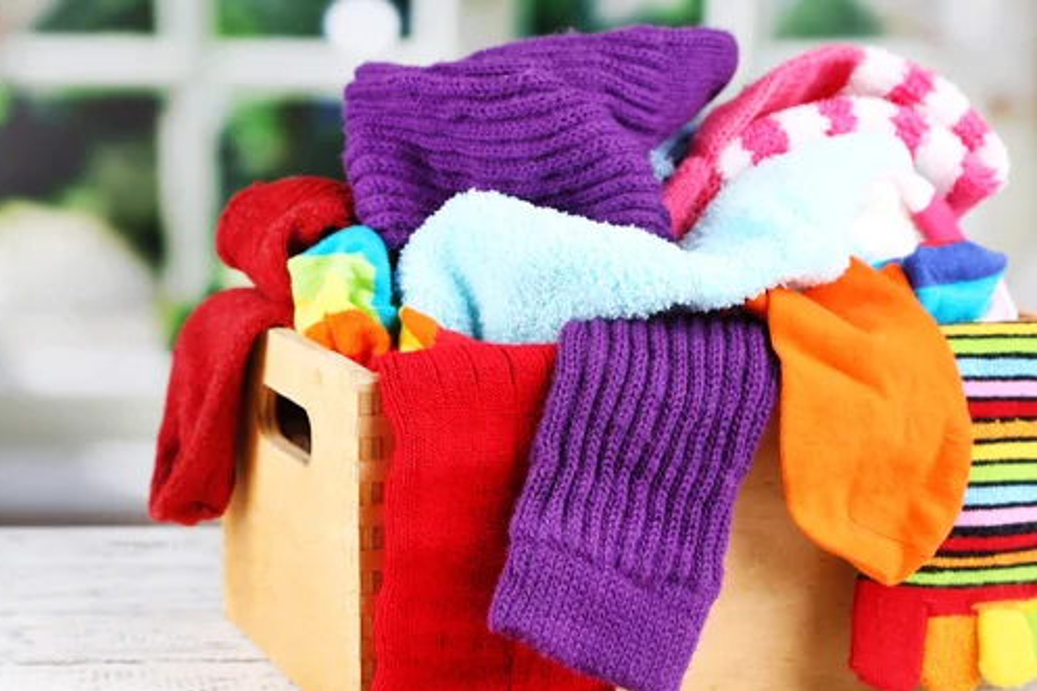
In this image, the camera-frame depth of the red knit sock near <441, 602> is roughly 94.0 cm.
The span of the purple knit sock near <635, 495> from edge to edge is 8.0 cm.
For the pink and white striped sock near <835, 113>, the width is 7.9 cm.
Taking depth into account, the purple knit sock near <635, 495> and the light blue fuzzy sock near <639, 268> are 8.8 cm apart.
